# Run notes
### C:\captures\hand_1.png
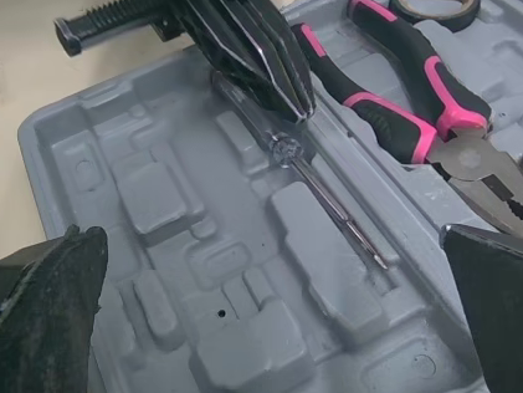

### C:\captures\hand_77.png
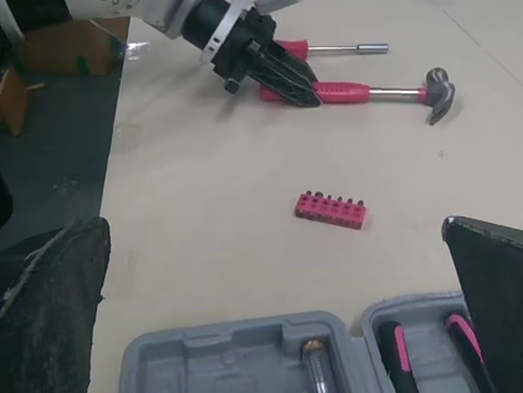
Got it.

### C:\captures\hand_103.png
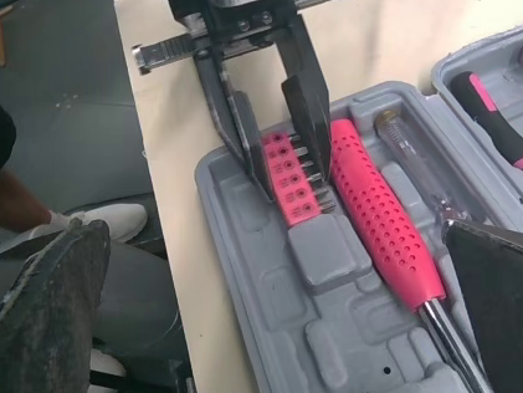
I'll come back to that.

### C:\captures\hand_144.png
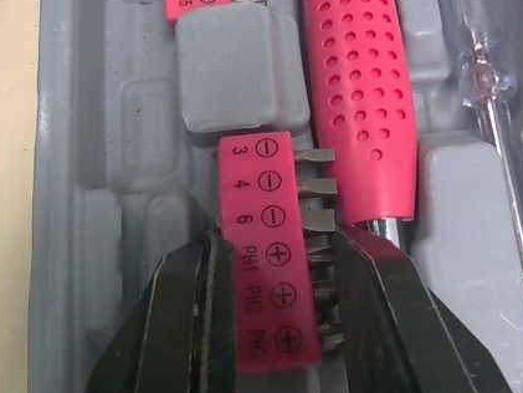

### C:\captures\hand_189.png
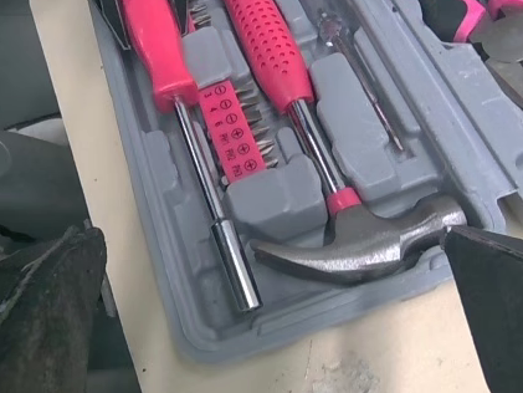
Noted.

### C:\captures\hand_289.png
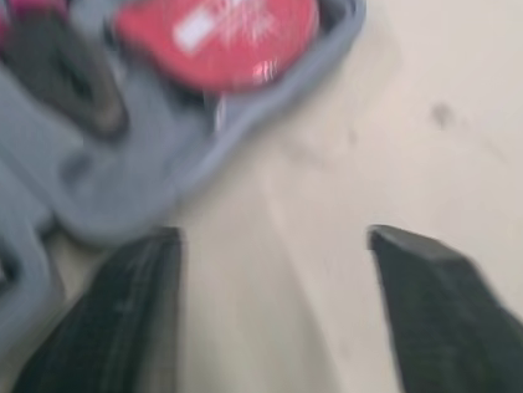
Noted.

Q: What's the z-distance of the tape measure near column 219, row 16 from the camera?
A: 0.172 m from the camera.
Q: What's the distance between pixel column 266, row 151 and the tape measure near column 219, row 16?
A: 0.050 m
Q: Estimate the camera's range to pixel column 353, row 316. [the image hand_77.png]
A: It's roughly 0.294 m from the lens.
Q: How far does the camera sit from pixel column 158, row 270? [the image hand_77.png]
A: Somewhere near 0.325 m.
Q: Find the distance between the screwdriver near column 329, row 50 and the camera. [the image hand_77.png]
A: 0.539 m or so.
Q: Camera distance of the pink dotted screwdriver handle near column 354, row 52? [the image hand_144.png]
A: Approximately 0.109 m.
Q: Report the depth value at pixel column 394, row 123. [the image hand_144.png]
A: Estimated at 0.106 m.
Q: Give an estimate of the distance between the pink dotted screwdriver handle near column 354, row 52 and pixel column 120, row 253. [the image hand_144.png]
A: Roughly 0.069 m.
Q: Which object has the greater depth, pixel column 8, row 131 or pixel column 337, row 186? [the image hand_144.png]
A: Pixel column 8, row 131 sits farther back.
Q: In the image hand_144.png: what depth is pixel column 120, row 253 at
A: Estimated at 0.107 m.
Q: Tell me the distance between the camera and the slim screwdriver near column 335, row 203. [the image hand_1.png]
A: 0.198 m or so.
